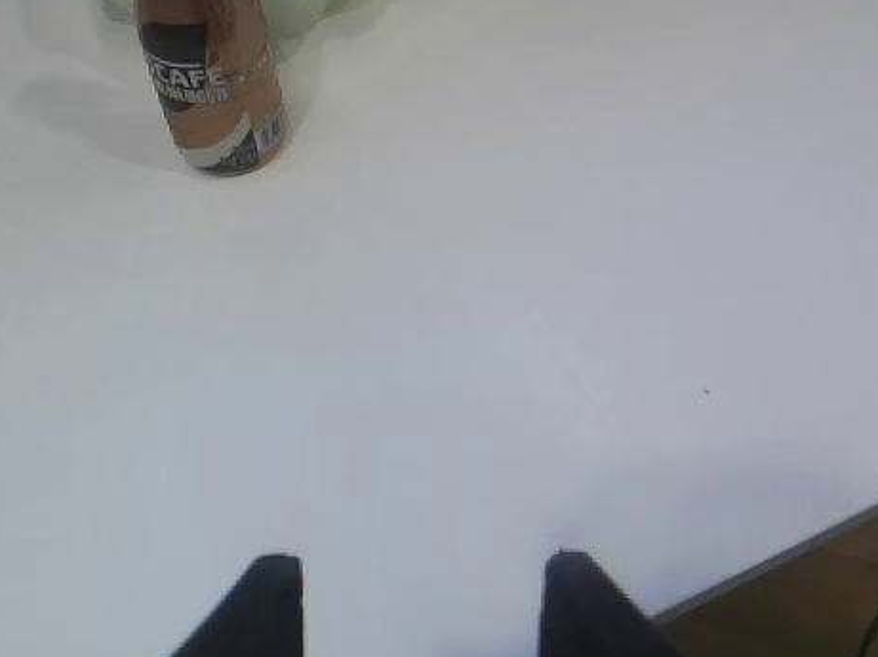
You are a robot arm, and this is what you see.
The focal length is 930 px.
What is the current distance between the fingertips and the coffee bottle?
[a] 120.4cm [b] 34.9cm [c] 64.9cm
b

